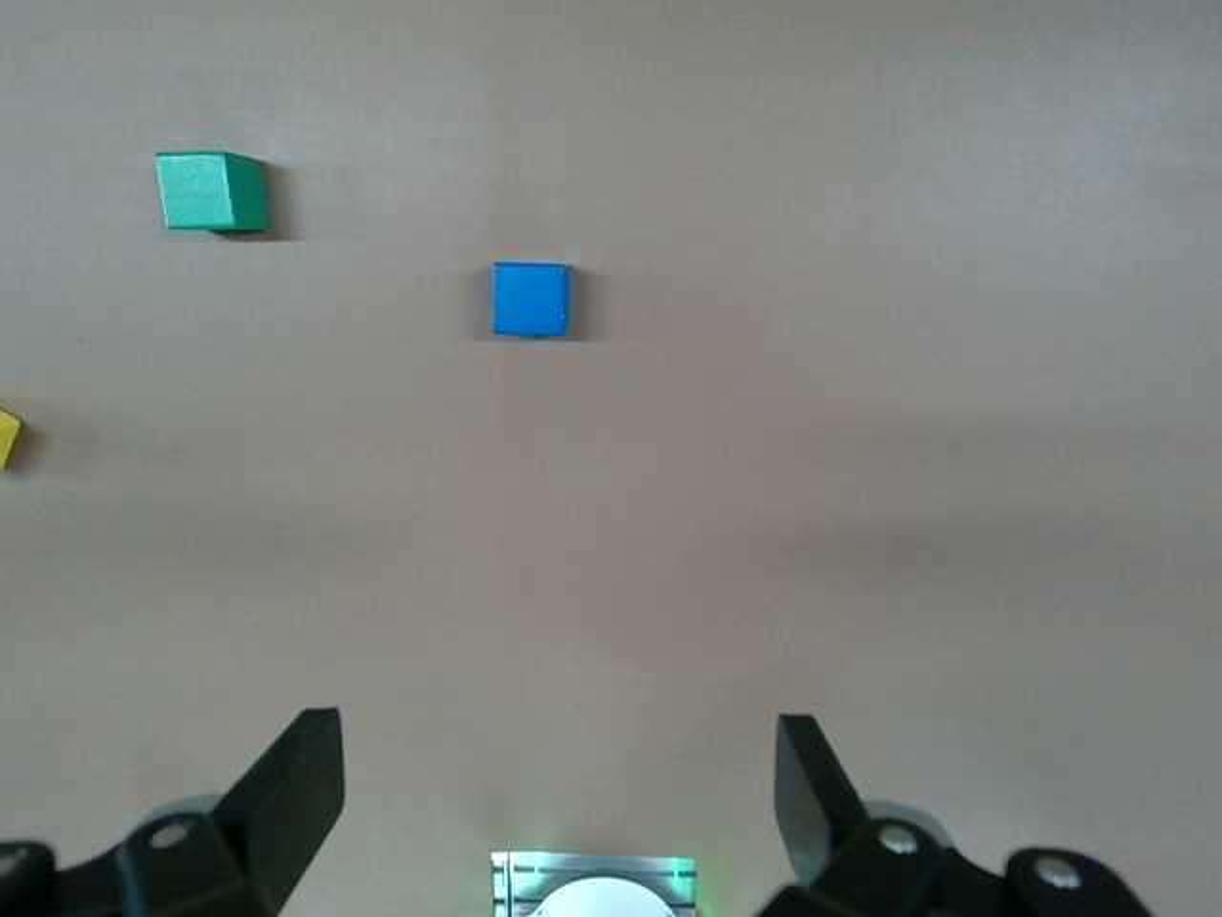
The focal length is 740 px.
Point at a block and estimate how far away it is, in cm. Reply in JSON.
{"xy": [214, 191], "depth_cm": 49.6}
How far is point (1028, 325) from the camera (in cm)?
55.8
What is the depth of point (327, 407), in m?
0.587
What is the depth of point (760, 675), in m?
0.642
